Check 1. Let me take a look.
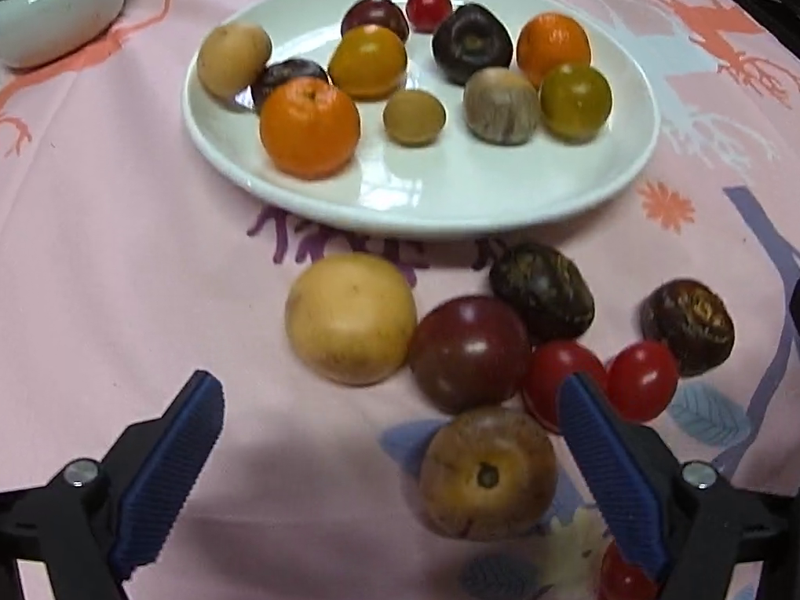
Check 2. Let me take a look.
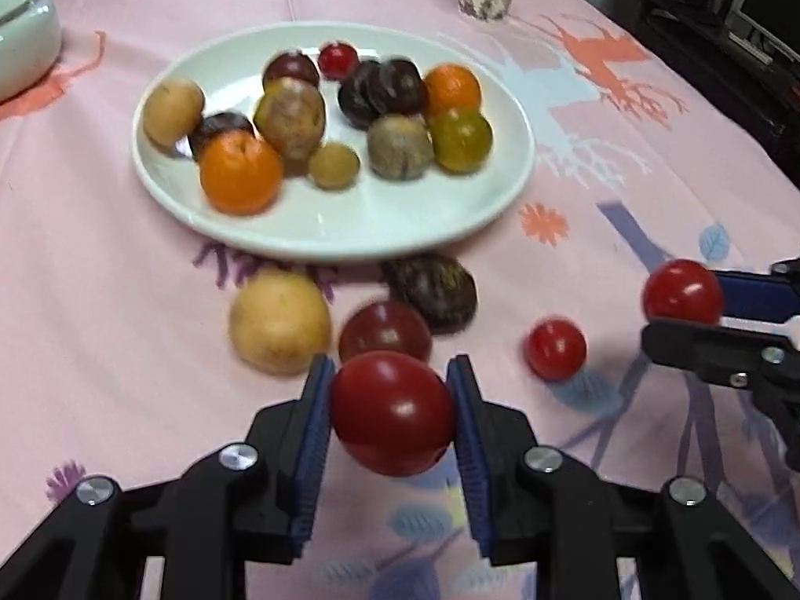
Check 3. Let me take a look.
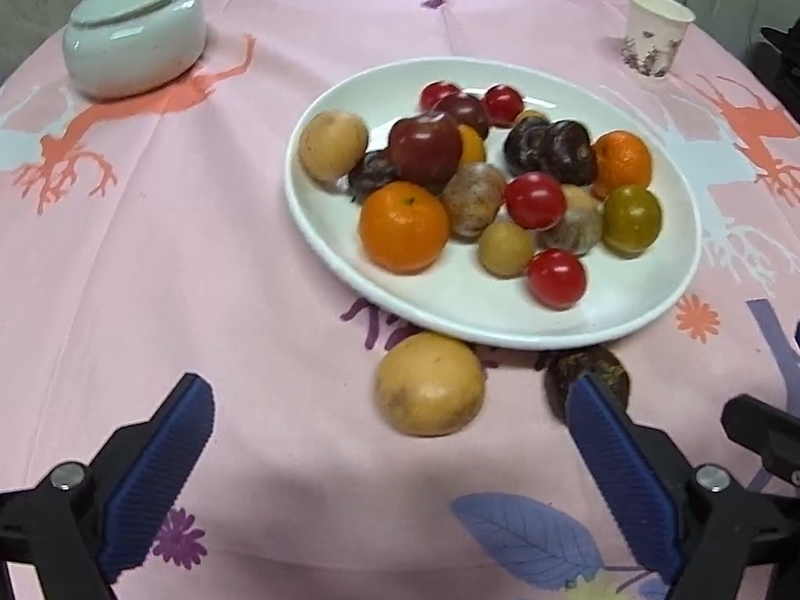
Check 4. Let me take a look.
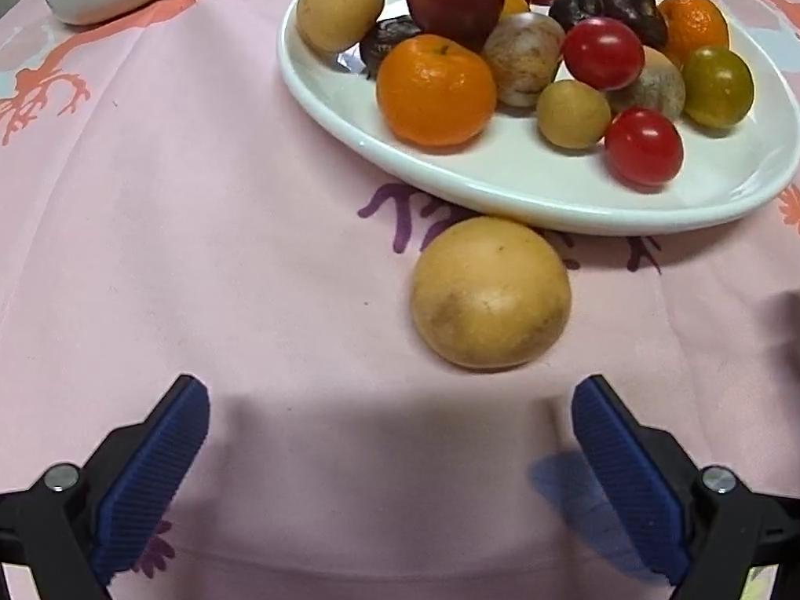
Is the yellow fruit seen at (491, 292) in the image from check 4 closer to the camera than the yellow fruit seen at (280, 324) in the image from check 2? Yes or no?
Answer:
Yes.
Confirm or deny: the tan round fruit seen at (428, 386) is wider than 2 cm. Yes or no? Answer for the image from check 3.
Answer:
Yes.
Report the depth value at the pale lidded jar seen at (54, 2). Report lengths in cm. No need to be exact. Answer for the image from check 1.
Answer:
Roughly 28 cm.
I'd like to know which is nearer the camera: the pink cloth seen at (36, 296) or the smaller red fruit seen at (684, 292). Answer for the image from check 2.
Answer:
The smaller red fruit.
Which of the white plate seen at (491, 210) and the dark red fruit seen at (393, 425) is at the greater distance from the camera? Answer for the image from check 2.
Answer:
The white plate.
